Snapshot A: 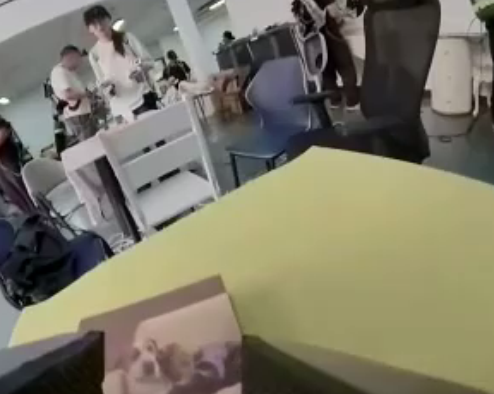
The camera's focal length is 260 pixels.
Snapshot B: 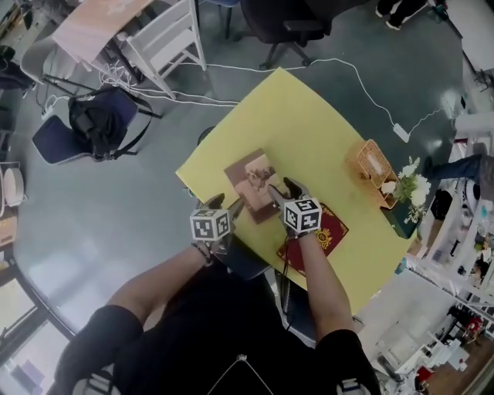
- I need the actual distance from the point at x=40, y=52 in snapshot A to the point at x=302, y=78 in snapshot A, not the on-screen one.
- 14.4 ft.
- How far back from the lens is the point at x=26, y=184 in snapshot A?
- 4.6 ft.
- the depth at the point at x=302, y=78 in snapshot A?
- 4.5 ft.
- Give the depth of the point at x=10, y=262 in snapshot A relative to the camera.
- 2.0 ft.
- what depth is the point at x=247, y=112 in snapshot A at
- 12.4 ft.
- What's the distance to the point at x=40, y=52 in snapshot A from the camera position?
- 10.1 ft.
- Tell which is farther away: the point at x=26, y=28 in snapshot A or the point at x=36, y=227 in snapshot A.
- The point at x=26, y=28 in snapshot A.
